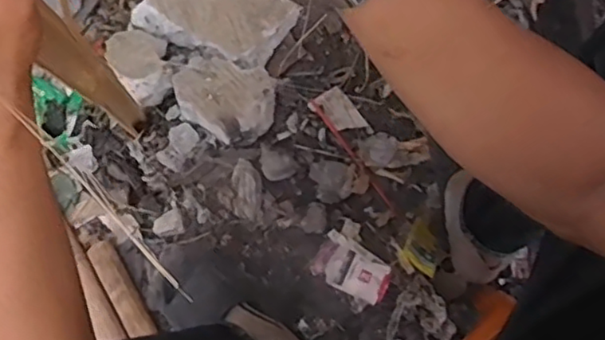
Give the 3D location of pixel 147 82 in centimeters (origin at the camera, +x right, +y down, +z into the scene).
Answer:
(-24.0, -13.6, 94.7)

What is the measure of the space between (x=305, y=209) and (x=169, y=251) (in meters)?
0.222

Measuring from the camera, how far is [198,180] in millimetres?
961

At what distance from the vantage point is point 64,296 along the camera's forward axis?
0.338 meters

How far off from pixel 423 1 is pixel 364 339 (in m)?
0.671

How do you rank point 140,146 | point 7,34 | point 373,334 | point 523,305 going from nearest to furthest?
1. point 7,34
2. point 523,305
3. point 373,334
4. point 140,146

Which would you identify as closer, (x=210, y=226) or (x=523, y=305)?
(x=523, y=305)

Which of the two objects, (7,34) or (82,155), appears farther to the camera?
(82,155)

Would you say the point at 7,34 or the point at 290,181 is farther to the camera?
the point at 290,181

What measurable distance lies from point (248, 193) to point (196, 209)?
0.091m

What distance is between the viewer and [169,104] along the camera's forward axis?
1012 mm

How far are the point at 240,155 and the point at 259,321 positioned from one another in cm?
27.3

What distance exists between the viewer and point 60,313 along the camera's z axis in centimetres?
33.1

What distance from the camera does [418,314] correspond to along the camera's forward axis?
34.54 inches

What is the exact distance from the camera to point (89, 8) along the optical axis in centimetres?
110.2

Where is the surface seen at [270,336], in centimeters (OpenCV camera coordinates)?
(-4.1, 21.2, 77.6)

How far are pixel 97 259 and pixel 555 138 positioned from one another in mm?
756

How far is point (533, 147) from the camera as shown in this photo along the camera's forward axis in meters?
0.340

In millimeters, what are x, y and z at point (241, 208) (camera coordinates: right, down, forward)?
(-94, 59, 933)

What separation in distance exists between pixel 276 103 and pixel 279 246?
9.18 inches

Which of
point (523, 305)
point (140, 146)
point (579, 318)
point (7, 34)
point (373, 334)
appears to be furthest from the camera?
point (140, 146)

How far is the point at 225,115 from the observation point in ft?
3.053

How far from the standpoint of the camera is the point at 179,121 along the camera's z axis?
38.91 inches
